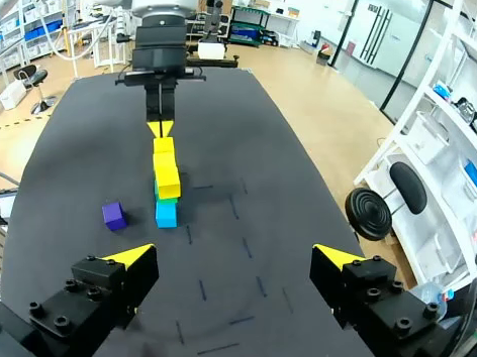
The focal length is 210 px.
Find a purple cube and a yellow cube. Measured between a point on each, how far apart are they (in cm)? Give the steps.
Purple cube: at (112, 213), depth ≈ 27.6 cm
Yellow cube: at (167, 174), depth ≈ 27.2 cm
Difference in the image plane ≈ 11.2 cm
Depth difference = 27.6 - 27.2 = 0.4 cm
Distance = √(difference in the image plane² + depth difference²) = √(11.2² + 0.4²) = 11.2 cm
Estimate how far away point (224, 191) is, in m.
0.383
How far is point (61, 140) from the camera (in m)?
0.372
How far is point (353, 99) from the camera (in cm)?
281.1
